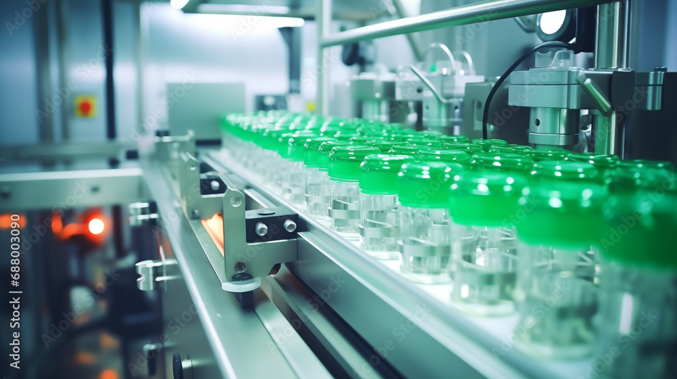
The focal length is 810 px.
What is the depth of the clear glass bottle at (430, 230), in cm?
34.8
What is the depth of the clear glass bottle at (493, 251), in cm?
31.6
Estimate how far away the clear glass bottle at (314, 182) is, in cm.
46.2
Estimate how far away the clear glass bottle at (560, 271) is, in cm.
29.4
